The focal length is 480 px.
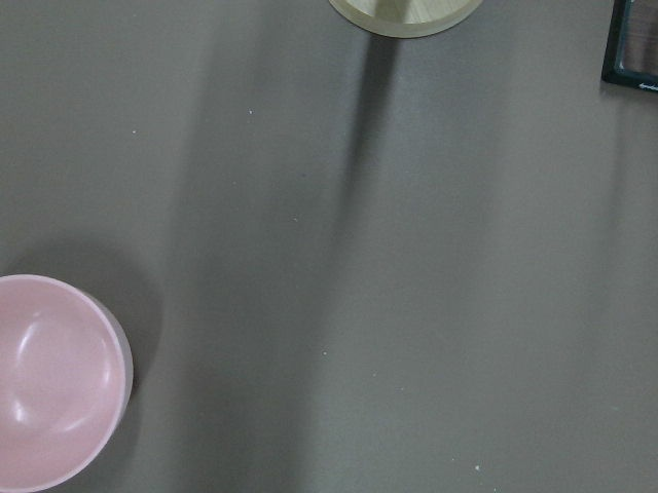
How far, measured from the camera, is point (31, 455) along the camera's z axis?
0.310 m

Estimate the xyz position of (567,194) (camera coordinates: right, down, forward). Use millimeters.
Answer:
(176, -38, 354)

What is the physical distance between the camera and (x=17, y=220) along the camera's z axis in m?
0.350

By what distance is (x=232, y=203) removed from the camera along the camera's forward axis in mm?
352

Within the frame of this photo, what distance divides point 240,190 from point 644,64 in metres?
0.319

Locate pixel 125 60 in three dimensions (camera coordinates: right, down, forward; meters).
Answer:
(-0.156, -0.141, 0.361)

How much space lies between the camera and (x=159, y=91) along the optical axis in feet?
1.179

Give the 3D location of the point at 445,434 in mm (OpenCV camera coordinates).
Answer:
(82, 135, 337)

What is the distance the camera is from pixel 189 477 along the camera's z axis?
0.333 m

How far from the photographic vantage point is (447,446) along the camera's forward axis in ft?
1.104

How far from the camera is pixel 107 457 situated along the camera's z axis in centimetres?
33.4

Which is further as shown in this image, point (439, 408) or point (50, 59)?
point (50, 59)

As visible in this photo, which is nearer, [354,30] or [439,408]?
[439,408]

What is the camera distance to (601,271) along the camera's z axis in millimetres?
349

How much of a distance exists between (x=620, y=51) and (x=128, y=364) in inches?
16.60

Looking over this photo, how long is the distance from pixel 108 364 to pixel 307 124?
222 millimetres

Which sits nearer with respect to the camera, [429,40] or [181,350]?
[181,350]

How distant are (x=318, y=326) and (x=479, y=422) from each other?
13.4 cm

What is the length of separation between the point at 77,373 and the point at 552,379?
1.096ft

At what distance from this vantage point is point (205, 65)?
0.362 m

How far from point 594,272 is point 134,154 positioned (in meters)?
0.352
